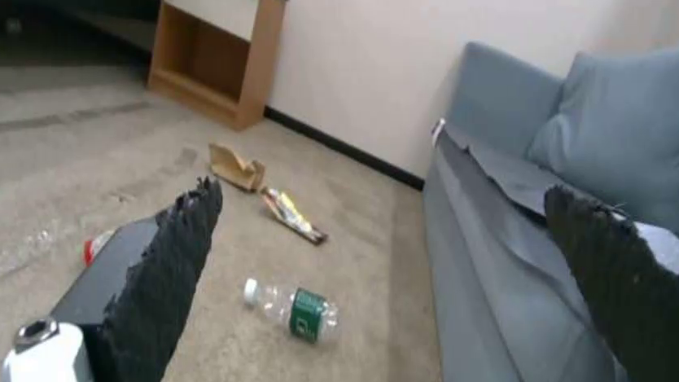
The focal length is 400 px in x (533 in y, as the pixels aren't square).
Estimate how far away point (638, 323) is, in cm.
8.8
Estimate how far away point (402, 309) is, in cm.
97.5
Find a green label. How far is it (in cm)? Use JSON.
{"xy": [308, 304], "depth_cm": 72.2}
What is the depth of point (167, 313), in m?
0.093
